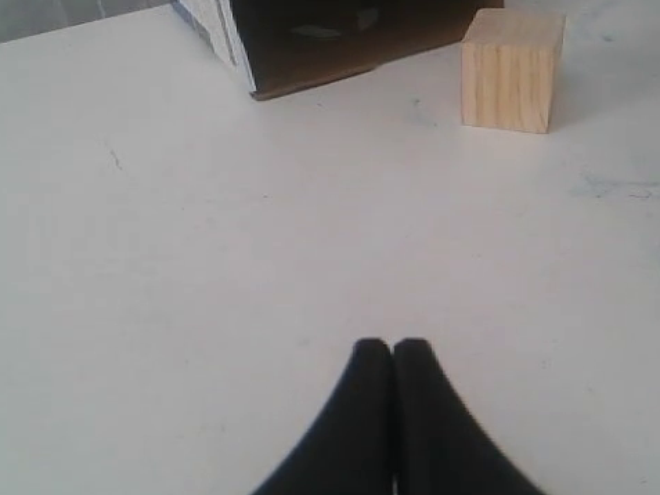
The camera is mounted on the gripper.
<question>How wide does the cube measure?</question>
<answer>Around 5.9cm</answer>
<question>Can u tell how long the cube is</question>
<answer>Around 8.3cm</answer>
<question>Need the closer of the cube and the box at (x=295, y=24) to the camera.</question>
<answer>The cube</answer>
